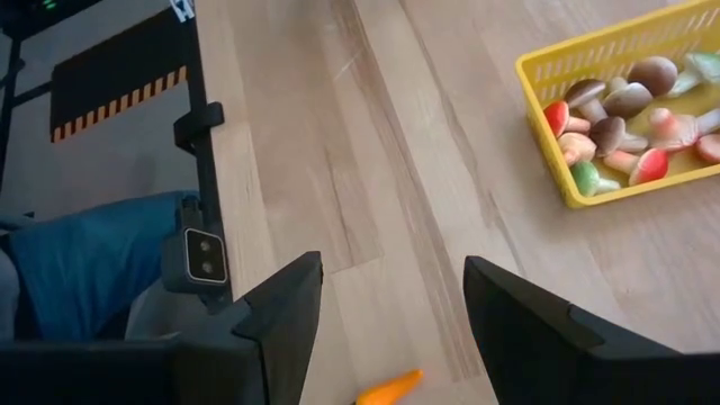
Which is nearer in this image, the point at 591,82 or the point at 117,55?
the point at 591,82

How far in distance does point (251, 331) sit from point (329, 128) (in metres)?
0.294

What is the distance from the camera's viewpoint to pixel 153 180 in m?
1.437

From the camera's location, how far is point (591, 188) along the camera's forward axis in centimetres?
23.9

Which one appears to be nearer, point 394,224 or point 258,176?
point 394,224

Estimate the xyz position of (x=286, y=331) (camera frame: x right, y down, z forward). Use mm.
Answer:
(-14, 24, 70)

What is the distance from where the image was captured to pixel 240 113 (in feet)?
1.223

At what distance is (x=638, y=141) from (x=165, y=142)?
1.595 m

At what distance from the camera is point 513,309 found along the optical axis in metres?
0.078

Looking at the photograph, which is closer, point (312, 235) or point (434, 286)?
point (434, 286)

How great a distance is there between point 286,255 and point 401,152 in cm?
13.2

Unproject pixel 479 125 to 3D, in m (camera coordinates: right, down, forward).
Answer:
(0.098, -0.067, 0.302)

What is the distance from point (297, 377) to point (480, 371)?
207mm

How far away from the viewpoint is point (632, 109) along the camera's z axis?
25.4 centimetres

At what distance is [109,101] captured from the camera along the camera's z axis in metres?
1.652

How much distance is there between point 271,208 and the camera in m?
0.330

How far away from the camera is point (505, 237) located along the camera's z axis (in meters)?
0.271
